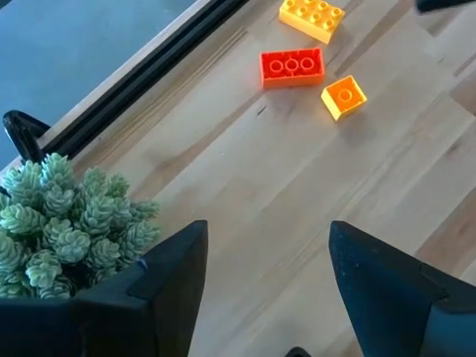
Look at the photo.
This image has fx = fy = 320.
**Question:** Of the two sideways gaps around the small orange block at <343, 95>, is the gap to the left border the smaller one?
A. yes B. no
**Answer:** B

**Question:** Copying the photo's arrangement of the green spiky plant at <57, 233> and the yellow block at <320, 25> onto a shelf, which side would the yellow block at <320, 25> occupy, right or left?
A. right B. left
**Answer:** A

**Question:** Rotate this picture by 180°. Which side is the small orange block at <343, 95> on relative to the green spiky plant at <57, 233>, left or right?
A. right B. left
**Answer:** B

